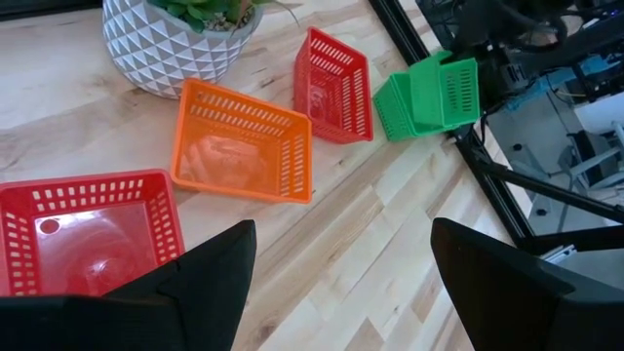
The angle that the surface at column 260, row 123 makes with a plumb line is 10 degrees.
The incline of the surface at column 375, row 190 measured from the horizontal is 0 degrees.
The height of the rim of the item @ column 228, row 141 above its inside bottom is 0.056 m.
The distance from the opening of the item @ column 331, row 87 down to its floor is 0.055 m.
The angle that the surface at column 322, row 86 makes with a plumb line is 89 degrees.
